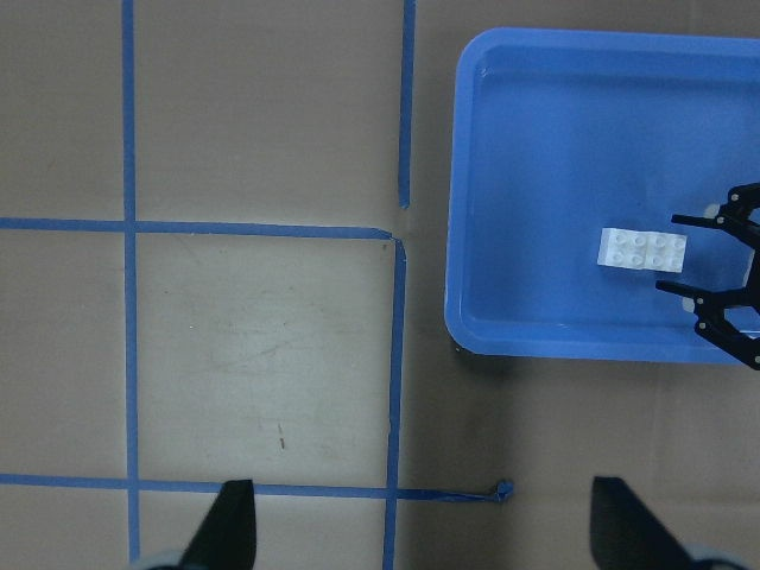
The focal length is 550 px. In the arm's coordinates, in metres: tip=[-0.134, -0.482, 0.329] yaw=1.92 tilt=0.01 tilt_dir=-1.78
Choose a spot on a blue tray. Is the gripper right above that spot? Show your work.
Blue tray: pixel (589, 131)
Spot straight below the gripper: (401, 314)
Offset right in the image ~ 0.164 m
Offset up in the image ~ 0.158 m
Image right, in the arm's axes = (cos(yaw), sin(yaw)) = (cos(1.92), sin(1.92)) = (-0.342, 0.940)
Image up, in the arm's axes = (-sin(yaw), cos(yaw)) = (-0.940, -0.342)
Move = offset right * image right + offset up * image up = 0.164 * (-0.342, 0.940) + 0.158 * (-0.940, -0.342) = (-0.205, 0.100) m
Goal = tip + move = (-0.134, -0.482) + (-0.205, 0.100) = (-0.339, -0.382) m
Distance to move = sqrt((-0.205)**2 + 0.100**2) = 0.228 m
Lined up (within 0.02 m)? 0.228 >= 0.02, so no
